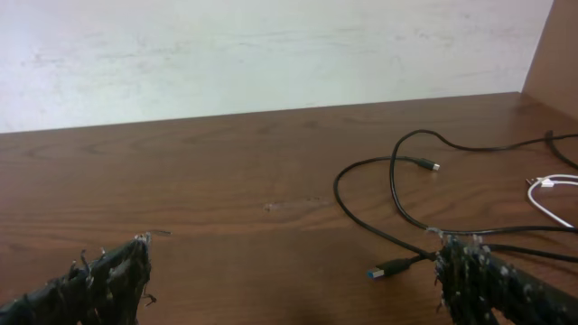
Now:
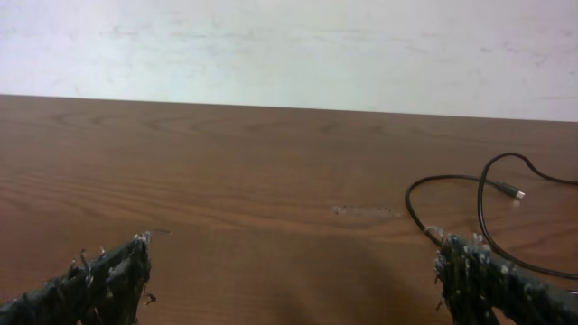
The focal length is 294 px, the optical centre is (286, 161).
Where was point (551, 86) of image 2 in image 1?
[463, 64]
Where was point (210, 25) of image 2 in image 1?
[136, 44]
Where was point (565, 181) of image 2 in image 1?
[476, 149]
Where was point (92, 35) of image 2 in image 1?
[13, 66]
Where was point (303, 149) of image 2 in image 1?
[241, 153]
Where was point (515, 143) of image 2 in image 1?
[437, 119]
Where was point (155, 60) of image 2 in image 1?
[86, 84]
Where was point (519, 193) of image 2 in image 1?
[435, 166]
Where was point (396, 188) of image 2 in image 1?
[326, 177]
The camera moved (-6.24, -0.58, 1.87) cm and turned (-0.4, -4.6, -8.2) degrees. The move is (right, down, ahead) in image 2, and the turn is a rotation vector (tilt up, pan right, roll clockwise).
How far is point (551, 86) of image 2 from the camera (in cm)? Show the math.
Same point in image 1: (463, 64)
Lens distortion: small
Corrected for the turn = (463, 64) rotated by (0.4, 4.6, 8.2) degrees = (510, 86)
Parallax in x = 510 - 551 = -41 px
Pixels from centre = 510 - 286 = 224 px
Depth = (focal length · move right - pixels from centre · move ahead) / parallax = (294 · (-6.24) - 224 · 1.87) / (-41) = (-1834.56 - 418.88) / (-41) = -2253.44 / (-41) = 55.0 cm
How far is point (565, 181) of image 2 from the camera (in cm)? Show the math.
Same point in image 1: (476, 149)
Lens distortion: small
Corrected for the turn = (476, 149) rotated by (0.4, 4.6, 8.2) degrees = (511, 177)
Parallax in x = 511 - 565 = -54 px
Pixels from centre = 511 - 286 = 225 px
Depth = (focal length · move right - pixels from centre · move ahead) / parallax = (294 · (-6.24) - 225 · 1.87) / (-54) = (-1834.56 - 420.75) / (-54) = -2255.31 / (-54) = 41.8 cm
